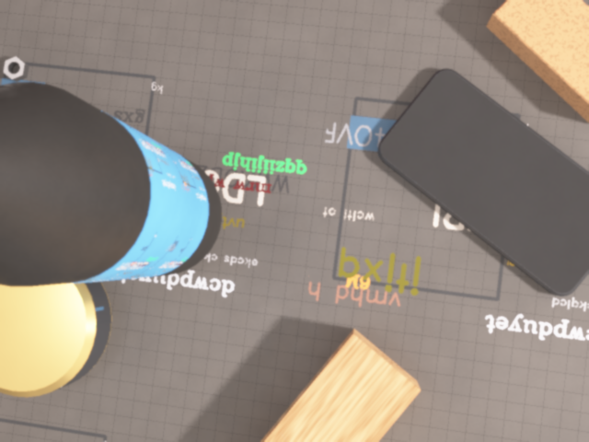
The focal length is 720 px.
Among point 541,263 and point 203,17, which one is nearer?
point 541,263

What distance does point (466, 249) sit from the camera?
0.432 meters

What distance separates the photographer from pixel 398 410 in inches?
15.72

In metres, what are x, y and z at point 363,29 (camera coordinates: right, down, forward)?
(0.042, -0.118, 0.445)

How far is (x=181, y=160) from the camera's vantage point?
385mm

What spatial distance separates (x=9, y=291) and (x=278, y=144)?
18.1cm

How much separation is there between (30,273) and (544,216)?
0.291 meters

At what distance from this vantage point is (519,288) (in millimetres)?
427

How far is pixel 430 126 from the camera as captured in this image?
1.408 ft

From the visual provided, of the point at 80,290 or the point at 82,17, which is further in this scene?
the point at 82,17

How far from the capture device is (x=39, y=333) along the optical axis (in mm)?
418

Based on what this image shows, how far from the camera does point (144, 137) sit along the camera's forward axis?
0.328 meters

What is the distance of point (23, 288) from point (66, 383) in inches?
2.39

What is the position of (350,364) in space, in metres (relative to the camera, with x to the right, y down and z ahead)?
(0.031, 0.080, 0.403)

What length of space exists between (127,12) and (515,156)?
0.257 meters

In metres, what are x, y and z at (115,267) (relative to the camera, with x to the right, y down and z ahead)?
(-0.075, 0.019, 0.301)

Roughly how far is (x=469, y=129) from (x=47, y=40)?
0.272 meters

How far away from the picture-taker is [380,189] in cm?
43.8

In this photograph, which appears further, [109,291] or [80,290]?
[109,291]

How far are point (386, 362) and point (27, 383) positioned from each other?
8.13 inches

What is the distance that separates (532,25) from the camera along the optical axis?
411 mm
